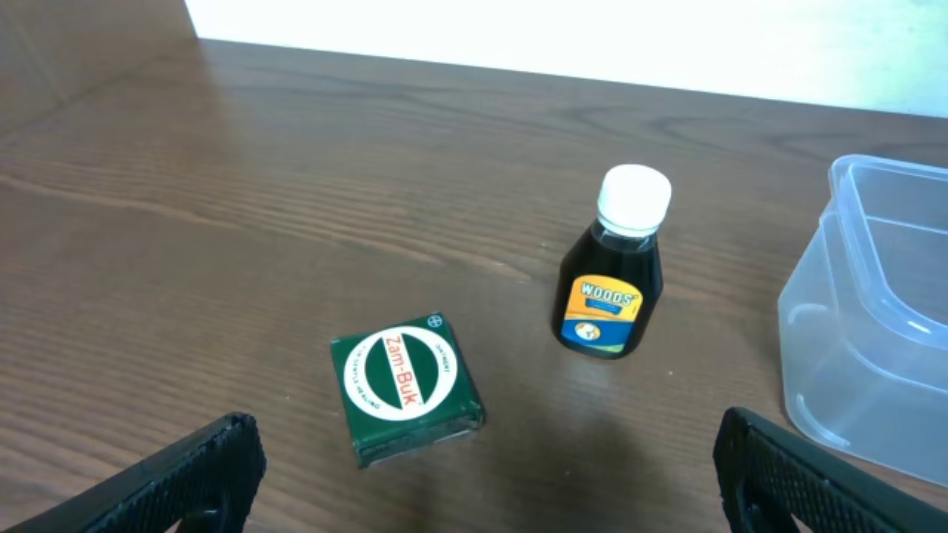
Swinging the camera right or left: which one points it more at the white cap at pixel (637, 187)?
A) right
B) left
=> A
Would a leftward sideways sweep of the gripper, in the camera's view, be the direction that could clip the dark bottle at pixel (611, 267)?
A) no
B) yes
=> A
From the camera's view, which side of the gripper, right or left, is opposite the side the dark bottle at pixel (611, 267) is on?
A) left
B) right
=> A
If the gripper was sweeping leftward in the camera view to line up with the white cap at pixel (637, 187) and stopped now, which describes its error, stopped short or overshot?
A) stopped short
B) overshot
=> B
